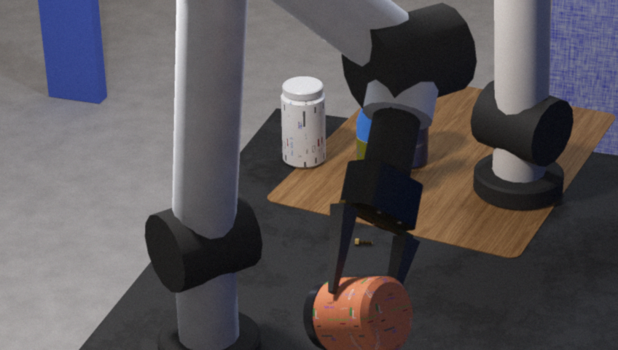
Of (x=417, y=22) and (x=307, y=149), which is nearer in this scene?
(x=417, y=22)

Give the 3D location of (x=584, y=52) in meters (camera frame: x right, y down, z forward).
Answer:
(0.663, -0.294, 3.481)

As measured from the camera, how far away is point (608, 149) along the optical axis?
140.90 inches

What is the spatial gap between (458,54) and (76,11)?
8.091 feet

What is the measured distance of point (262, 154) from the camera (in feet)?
7.91

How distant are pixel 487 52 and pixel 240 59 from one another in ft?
8.97

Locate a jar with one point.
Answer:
[358, 314]

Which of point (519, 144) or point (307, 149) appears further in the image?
point (307, 149)

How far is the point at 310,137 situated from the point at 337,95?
5.690 feet

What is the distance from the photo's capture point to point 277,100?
4.03 m

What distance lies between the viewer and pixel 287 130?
2334 mm

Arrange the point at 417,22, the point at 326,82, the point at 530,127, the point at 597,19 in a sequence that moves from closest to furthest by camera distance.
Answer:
1. the point at 417,22
2. the point at 530,127
3. the point at 597,19
4. the point at 326,82

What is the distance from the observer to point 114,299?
3170mm

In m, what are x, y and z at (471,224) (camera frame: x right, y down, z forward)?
(0.246, 0.075, 2.198)

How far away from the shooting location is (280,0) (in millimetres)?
1568

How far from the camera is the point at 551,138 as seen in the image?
2198mm

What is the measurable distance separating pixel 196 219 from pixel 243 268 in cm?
11.4

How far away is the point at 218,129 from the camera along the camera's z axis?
1682 millimetres
